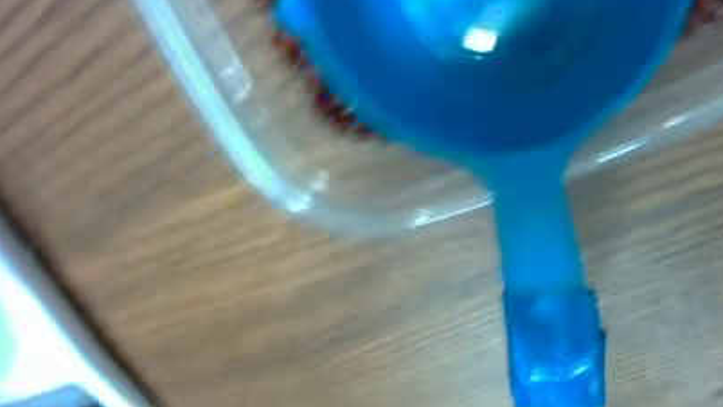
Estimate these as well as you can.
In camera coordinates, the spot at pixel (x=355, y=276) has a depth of 9.8 in.
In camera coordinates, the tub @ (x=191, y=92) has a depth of 9.2 in.
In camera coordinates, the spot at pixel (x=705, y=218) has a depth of 8.1 in.
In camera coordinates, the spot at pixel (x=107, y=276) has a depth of 11.0 in.
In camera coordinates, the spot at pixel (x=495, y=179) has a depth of 5.5 in.
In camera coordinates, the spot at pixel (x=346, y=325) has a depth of 10.3 in.
